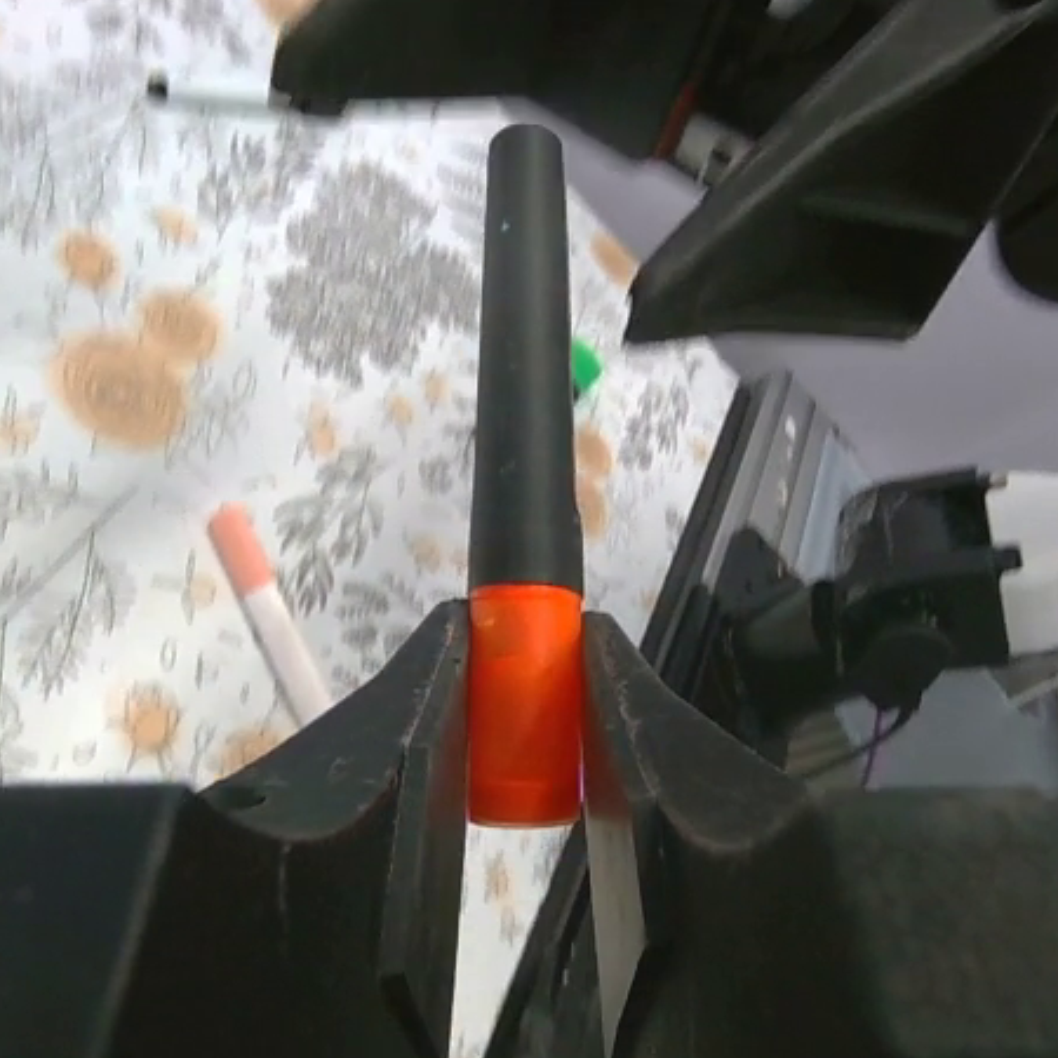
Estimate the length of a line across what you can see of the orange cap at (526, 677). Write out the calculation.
Actual span ≈ 3.1 cm
Opposite edges: (526, 586), (526, 826)
Apparent span = 826 − 586 = 240 px
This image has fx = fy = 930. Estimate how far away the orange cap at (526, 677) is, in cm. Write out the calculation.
Distance from the camera = focal length × actual span / apparent span = 930 × 3.1 / 240 = 12.0 cm
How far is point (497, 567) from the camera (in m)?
0.127
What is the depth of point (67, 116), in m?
0.358
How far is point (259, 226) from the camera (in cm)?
40.2
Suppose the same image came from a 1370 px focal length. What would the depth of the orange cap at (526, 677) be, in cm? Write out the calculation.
Distance from the camera = focal length × actual span / apparent span = 1370 × 3.1 / 240 = 17.7 cm
